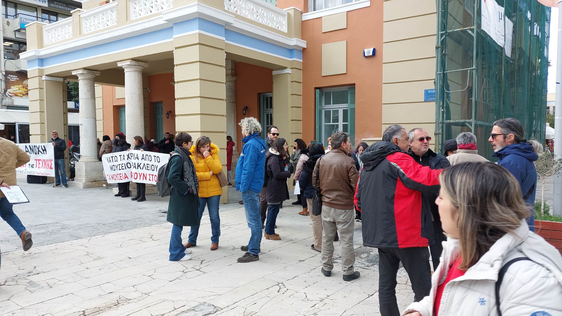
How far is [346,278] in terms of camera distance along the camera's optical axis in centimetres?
458

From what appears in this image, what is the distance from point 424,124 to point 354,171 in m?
6.20

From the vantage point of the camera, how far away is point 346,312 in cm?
374

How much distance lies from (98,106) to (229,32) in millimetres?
11827

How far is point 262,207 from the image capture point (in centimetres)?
703

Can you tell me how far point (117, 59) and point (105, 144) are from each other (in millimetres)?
2993

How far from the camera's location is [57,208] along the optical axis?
9.29 metres

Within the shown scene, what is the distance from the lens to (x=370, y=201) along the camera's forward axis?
3.23 metres

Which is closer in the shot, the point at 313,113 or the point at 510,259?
the point at 510,259

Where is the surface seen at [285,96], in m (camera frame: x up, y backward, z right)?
(2.03, -12.48, 0.16)

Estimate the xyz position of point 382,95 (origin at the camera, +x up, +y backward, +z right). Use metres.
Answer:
(1.82, -11.04, 2.95)

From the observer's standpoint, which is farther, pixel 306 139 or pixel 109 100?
pixel 109 100

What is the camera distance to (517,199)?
1316mm

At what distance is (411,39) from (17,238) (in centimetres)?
999

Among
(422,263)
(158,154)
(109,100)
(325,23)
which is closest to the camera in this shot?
(422,263)

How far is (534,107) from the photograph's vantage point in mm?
16328

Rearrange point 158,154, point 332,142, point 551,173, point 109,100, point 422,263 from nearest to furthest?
point 422,263
point 332,142
point 551,173
point 158,154
point 109,100

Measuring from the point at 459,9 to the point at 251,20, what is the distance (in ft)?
18.0

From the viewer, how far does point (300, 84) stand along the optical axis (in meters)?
12.7

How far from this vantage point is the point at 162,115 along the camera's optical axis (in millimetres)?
17719

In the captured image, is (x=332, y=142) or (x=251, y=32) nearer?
(x=332, y=142)

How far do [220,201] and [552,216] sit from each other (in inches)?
279

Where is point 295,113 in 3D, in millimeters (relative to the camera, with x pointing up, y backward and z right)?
(1474, -12562, 496)
